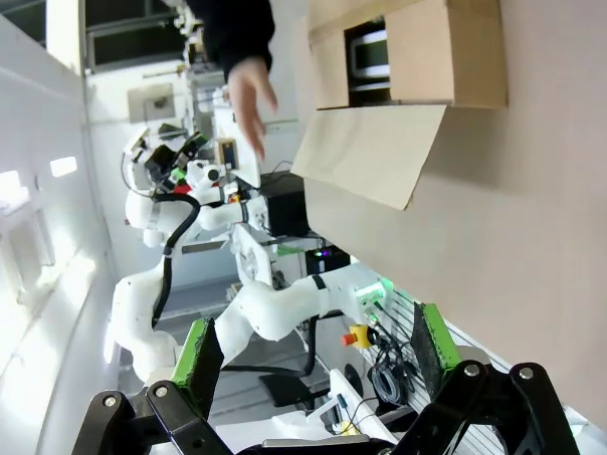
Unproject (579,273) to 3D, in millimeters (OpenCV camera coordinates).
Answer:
(311, 50, 325)

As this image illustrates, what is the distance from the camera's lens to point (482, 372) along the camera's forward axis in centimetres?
8.8

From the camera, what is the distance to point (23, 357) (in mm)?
2165

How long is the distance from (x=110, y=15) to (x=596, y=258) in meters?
7.077

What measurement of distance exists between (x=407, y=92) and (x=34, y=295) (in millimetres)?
3535

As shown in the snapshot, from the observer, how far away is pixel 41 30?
4.244 meters

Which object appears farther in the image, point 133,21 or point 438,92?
point 133,21

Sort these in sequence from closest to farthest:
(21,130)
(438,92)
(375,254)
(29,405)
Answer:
(438,92), (375,254), (29,405), (21,130)

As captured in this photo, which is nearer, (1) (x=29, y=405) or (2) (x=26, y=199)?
(1) (x=29, y=405)

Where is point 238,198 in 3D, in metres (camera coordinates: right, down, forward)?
(-0.391, -0.177, 2.173)

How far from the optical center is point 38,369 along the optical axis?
7.668ft

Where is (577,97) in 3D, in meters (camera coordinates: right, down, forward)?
(0.286, -0.137, 0.287)

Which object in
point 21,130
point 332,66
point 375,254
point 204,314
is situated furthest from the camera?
point 204,314

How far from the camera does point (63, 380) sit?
2757 millimetres

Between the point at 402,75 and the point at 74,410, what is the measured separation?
3.874 meters

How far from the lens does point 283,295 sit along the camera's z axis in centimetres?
89.7

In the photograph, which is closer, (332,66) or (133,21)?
(332,66)

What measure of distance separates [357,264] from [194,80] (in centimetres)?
492.8

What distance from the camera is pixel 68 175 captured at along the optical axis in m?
4.183

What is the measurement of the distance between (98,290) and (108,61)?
388.3cm

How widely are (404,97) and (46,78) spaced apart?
4826 mm

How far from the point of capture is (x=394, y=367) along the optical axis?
3.229 feet

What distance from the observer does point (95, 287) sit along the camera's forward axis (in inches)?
176.38
